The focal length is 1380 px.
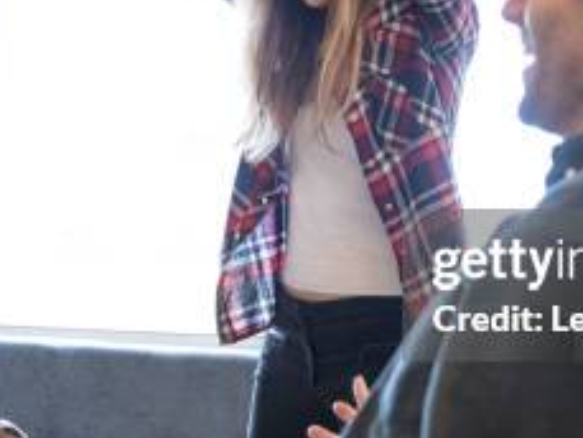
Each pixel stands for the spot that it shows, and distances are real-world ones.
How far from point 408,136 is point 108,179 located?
2.05m

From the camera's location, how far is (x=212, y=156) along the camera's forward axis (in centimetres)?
358

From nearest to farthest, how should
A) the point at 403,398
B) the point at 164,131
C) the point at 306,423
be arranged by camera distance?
the point at 403,398
the point at 306,423
the point at 164,131

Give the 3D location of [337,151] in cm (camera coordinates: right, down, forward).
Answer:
(5, -8, 164)

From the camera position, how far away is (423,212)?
156 centimetres

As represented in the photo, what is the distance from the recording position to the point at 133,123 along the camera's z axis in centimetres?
356

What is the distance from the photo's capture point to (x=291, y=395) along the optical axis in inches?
60.1

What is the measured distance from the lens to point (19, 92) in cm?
355

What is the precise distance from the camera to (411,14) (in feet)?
5.46

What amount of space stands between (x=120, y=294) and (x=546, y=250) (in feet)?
9.21

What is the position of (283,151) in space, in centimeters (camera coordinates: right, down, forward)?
(-1, -8, 167)

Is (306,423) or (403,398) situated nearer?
(403,398)

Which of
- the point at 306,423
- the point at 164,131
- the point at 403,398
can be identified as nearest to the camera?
the point at 403,398

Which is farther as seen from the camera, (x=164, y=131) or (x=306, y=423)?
(x=164, y=131)

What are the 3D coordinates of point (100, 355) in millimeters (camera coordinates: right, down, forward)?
(-408, 289, 2961)

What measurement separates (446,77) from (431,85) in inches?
1.7

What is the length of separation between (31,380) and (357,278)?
1.52m

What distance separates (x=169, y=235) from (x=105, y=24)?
578 mm

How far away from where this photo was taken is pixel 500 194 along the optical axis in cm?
362

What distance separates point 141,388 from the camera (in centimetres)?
293

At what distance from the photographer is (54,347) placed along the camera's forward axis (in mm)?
2975

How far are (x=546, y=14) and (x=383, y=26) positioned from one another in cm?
65

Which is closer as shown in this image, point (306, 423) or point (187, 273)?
point (306, 423)
